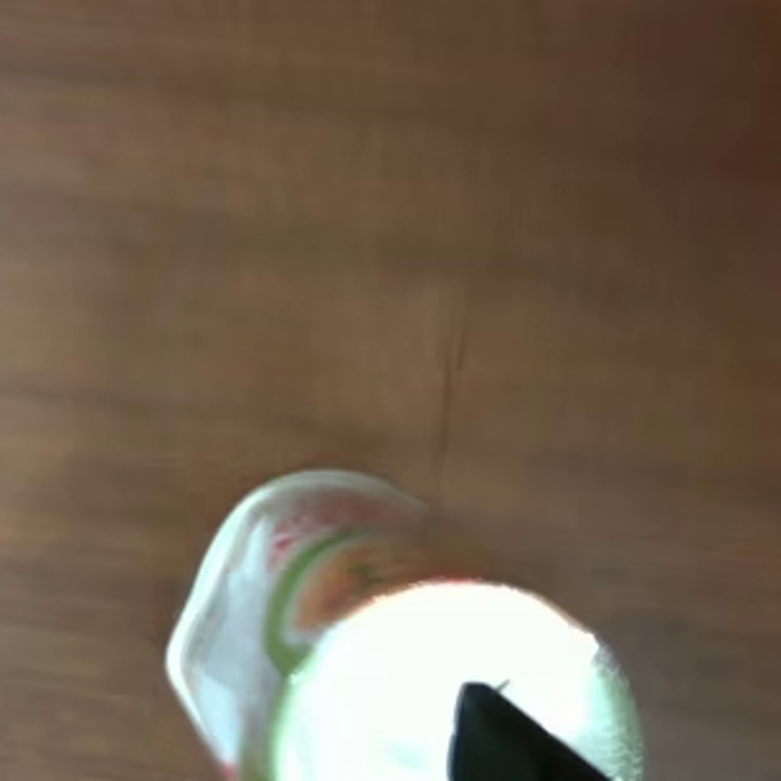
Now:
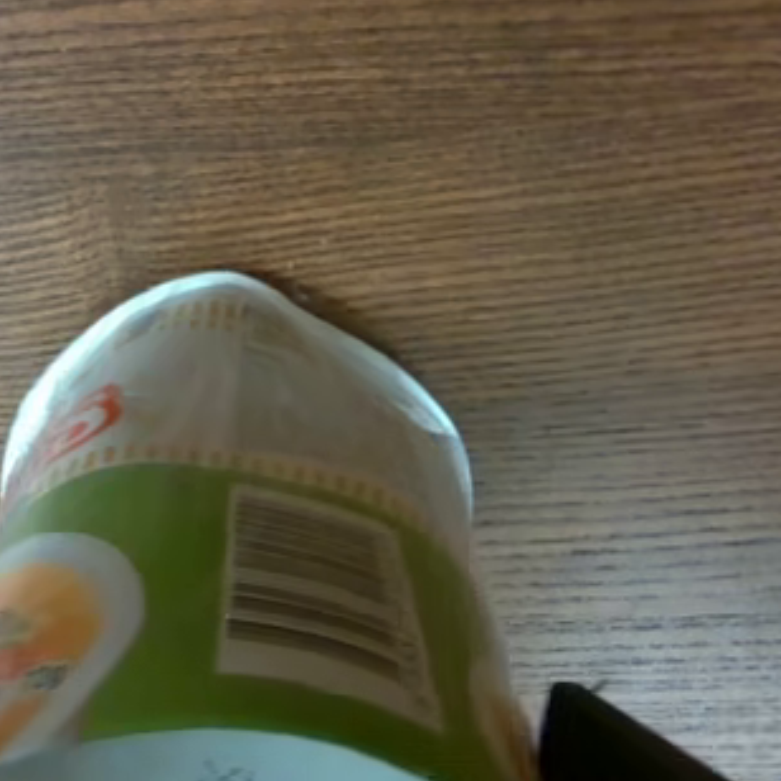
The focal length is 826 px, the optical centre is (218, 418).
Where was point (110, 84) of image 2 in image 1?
[487, 231]
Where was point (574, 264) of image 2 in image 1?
[727, 389]
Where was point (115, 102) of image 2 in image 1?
[488, 241]
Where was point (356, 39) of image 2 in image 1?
[625, 240]
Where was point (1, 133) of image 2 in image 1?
[419, 241]
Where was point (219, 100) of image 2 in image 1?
[546, 253]
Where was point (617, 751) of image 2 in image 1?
on the gripper
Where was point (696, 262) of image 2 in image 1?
out of view
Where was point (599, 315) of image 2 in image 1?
[738, 422]
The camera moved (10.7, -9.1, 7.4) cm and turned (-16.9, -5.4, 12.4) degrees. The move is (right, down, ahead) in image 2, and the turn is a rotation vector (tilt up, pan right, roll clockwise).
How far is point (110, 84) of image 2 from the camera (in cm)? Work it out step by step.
Same point in image 1: (487, 231)
Lens distortion: small
Without the rotation = (487, 231) rotated by (16.9, 5.4, -12.4) degrees = (535, -140)
Shift in x = 535 − 110 = 425 px
Pixels from centre = 535 − 218 = 317 px
Depth = (focal length × move right − pixels from centre × move ahead) ÷ shift = (826 × 10.7 − 317 × 7.4) ÷ 425 = (8838.2 − 2345.8) ÷ 425 = 6492.4 ÷ 425 = 15.3 cm
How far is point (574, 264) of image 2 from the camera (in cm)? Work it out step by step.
Same point in image 1: (727, 389)
Lens distortion: small
Without the rotation = (727, 389) rotated by (16.9, 5.4, -12.4) degrees = (839, -13)
Shift in y = -13 − 264 = -277 px
Pixels from centre = -13 − 418 = -431 px
Depth = (focal length × move down − pixels from centre × move ahead) ÷ shift = (826 × (-9.1) − (-431) × 7.4) ÷ (-277) = (-7516.6 − (-3189.4)) ÷ (-277) = -4327.2 ÷ (-277) = 15.6 cm
